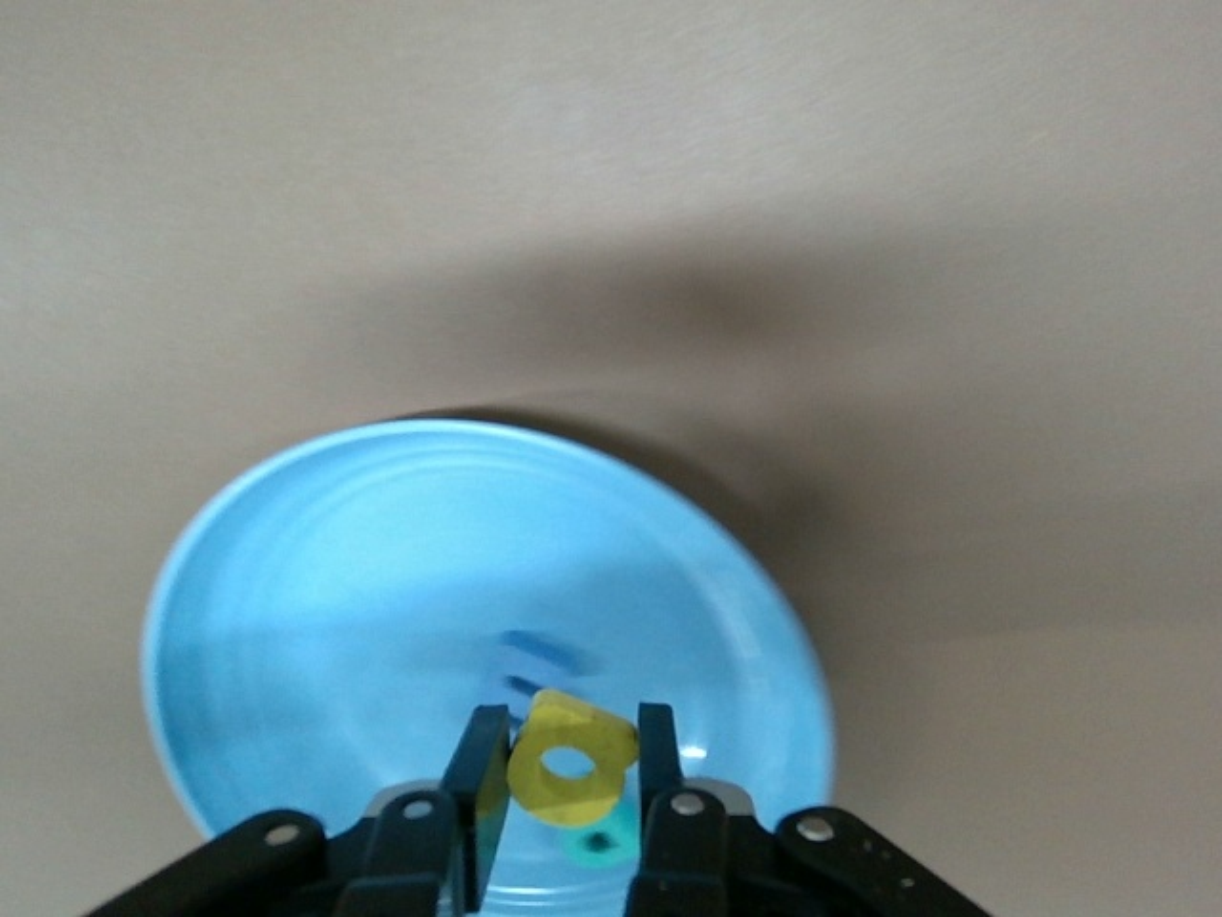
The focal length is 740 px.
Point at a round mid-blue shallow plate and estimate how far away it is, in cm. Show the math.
Pixel: (401, 574)
Edges: (145, 630), (796, 619)
Span in the image = √((796 - 145)² + (630 - 619)²) = 651 px
True span ≈ 18.0 cm
Depth = focal length × true span / span in the image = 740 × 18.0 / 651 = 20.5 cm
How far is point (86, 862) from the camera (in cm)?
28.0
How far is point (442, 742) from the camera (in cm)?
23.4
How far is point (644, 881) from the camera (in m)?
0.091
